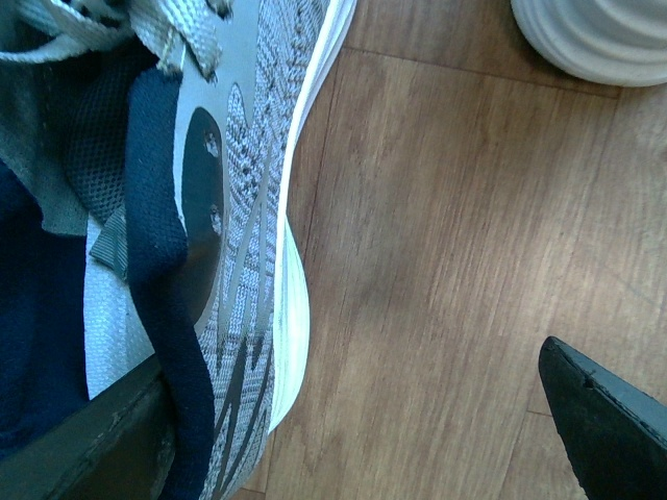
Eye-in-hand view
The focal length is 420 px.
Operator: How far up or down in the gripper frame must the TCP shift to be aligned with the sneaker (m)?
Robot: 0.054 m up
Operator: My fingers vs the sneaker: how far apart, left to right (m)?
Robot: 0.032 m to the left
